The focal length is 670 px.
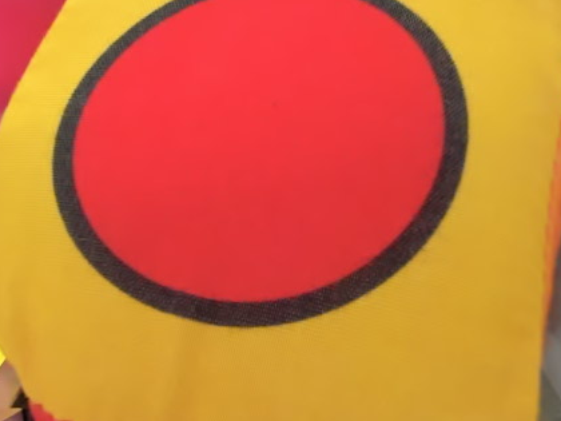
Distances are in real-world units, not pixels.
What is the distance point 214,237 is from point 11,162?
2.9 centimetres

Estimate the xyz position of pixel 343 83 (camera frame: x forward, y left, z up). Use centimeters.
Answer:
(7.9, -0.7, 1.5)

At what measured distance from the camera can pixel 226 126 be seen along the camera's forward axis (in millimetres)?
79

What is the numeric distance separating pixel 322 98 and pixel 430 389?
0.112 ft

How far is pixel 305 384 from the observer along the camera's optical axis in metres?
0.07

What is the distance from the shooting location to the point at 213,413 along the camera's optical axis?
2.74 inches

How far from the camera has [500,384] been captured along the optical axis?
6.6 centimetres

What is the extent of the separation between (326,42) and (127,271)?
36 millimetres

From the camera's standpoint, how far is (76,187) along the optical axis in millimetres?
80

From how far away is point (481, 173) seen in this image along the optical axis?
0.238ft

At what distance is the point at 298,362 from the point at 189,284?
0.048ft

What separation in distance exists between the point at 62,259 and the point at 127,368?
0.01 metres

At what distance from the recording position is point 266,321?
0.233 ft

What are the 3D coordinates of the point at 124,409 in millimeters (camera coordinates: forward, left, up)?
(71, 16, -21)

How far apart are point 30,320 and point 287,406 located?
0.03 m

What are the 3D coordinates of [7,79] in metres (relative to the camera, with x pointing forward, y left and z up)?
(0.124, 0.050, 0.024)

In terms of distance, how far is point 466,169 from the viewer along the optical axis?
0.238 feet

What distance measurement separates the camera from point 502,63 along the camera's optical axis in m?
0.08
